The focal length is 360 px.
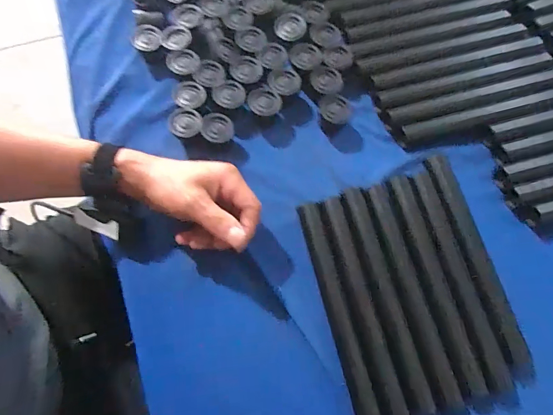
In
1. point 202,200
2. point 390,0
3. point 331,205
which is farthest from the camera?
point 390,0

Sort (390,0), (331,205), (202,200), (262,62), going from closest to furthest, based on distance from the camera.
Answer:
1. (202,200)
2. (331,205)
3. (262,62)
4. (390,0)

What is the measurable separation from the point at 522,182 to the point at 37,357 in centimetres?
53.9

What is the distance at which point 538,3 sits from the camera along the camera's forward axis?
0.492 m

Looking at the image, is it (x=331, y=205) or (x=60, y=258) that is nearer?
(x=331, y=205)

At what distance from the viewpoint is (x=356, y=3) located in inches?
18.78

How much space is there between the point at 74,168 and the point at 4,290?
0.488 ft

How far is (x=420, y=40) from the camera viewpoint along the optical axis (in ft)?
1.526

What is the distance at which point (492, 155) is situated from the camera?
0.425 metres

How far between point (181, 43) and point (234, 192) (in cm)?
22.5

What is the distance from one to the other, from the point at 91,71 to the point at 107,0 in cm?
11.1

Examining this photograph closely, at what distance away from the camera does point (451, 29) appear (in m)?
0.472

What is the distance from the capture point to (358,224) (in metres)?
0.395

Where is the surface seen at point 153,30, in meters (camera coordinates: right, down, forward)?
(-0.152, -0.219, 0.446)

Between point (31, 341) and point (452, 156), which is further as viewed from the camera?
point (452, 156)

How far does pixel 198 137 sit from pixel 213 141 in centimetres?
1.8

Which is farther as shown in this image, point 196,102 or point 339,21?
point 339,21

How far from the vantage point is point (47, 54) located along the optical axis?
139.2 centimetres

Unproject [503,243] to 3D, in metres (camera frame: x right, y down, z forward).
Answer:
(0.249, 0.040, 0.407)

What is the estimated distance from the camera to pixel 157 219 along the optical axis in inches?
14.87

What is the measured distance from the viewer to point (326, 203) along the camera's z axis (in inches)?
15.45

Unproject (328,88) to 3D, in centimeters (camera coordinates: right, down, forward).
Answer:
(6.0, -13.9, 42.7)

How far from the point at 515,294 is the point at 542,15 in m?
0.366
